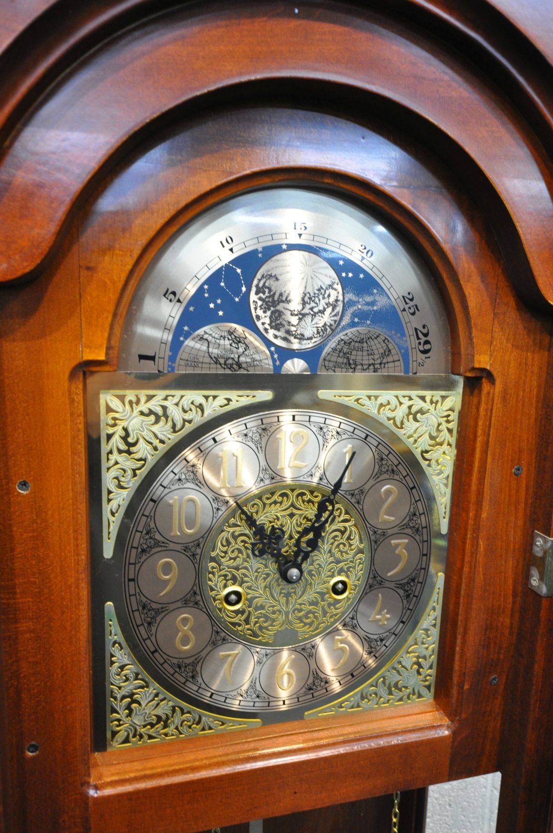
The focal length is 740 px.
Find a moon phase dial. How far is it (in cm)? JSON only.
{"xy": [286, 295], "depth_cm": 56.4}
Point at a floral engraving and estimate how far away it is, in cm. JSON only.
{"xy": [148, 435], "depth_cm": 55.2}
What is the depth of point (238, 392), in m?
0.565
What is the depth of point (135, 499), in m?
0.559
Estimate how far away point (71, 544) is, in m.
0.541
